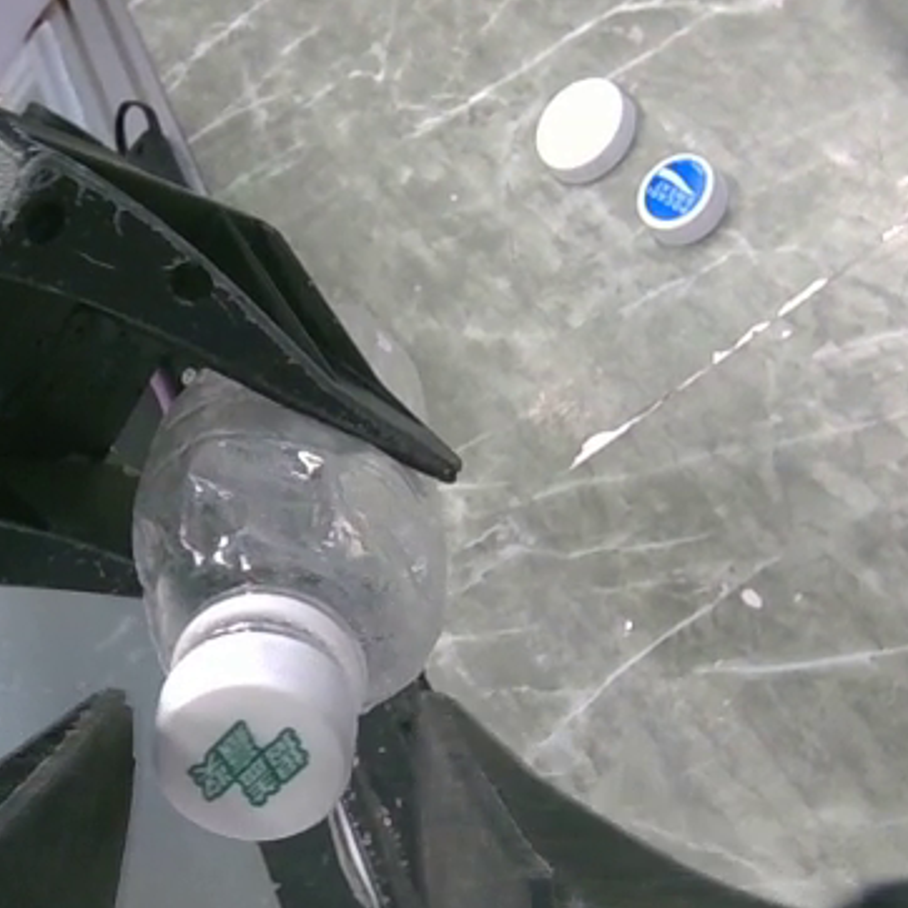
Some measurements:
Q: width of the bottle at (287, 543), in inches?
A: 2.2
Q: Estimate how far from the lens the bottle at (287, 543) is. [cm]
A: 17.1
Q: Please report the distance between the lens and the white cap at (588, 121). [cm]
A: 40.7
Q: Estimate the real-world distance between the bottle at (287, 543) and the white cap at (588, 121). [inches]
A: 12.7
